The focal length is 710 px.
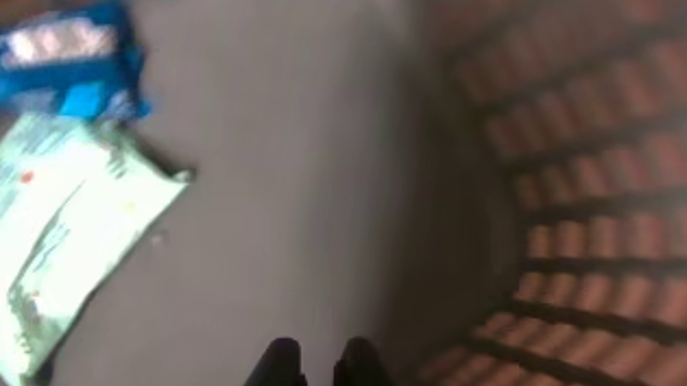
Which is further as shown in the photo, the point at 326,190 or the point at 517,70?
the point at 326,190

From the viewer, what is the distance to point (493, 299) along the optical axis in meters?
0.38

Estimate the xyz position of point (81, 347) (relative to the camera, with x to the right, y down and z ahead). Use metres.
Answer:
(-0.119, 0.069, 0.322)

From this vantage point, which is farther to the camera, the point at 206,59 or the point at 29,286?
the point at 206,59

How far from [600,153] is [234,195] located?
6.79 inches

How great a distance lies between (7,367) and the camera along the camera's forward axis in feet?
0.99

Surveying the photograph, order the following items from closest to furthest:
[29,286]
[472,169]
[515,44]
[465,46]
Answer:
[29,286], [515,44], [465,46], [472,169]

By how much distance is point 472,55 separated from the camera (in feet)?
1.17

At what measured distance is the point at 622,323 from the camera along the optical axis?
306 mm

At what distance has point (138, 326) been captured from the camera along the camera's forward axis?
33.1cm

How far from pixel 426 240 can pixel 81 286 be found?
0.566 ft

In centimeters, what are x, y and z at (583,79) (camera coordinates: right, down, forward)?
(10.3, -4.9, 30.7)

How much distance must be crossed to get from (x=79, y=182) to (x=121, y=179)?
0.72 inches

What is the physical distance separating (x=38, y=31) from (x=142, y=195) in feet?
0.28

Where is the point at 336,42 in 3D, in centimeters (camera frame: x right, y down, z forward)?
(-0.4, -8.1, 37.4)

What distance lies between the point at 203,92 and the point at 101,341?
127mm

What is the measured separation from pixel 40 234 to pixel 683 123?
0.887ft

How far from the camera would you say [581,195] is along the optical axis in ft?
1.12

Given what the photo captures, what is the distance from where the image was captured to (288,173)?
1.183 ft

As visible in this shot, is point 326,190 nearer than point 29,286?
No

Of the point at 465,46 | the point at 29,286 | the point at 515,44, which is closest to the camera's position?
the point at 29,286

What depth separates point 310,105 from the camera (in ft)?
1.21

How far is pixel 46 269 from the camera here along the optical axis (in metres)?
0.31
